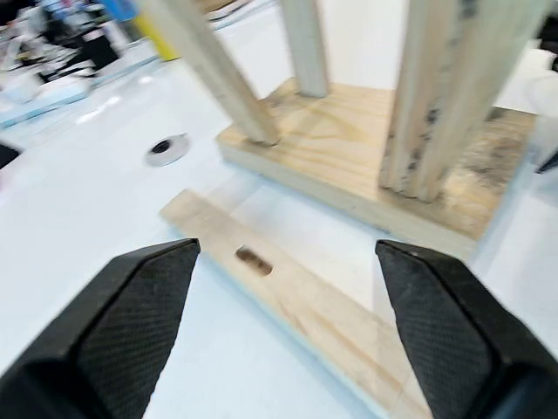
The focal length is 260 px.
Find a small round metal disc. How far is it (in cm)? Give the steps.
Location: (173, 147)
Opposite edges: (146, 161), (188, 140)
Apparent size = √((188 - 146)² + (161 - 140)²) = 47 px
Real size ≈ 5.5 cm
Depth = focal length · real size / apparent size = 260 · 5.5 / 47 = 30.4 cm
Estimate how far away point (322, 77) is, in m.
0.24
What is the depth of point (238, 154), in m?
0.26
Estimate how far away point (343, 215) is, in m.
0.20
